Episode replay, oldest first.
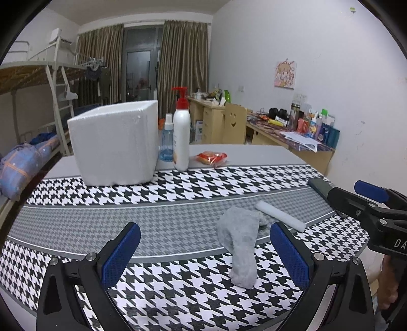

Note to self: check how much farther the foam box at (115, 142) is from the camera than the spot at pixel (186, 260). 6 centimetres
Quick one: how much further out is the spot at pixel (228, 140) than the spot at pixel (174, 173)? 97 centimetres
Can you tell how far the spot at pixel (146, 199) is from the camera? 29 centimetres
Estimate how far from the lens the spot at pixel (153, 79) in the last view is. 309 centimetres
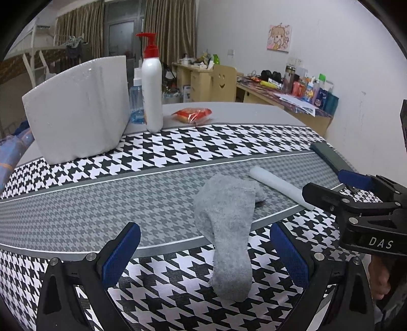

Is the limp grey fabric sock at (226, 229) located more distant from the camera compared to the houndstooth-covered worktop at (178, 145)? nope
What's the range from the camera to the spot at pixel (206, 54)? 212 centimetres
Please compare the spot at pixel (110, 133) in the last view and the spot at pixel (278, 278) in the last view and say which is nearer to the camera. the spot at pixel (278, 278) in the last view
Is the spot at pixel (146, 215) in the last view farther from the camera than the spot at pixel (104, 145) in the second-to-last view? nope
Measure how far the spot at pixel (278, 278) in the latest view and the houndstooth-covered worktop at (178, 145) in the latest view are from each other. 24 centimetres
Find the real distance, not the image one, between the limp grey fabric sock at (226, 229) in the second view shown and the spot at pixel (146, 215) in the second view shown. 9 centimetres
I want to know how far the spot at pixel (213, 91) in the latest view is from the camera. 117 centimetres
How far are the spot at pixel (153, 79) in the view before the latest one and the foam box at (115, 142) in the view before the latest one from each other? 378 centimetres
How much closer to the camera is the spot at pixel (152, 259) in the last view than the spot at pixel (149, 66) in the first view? 275 centimetres
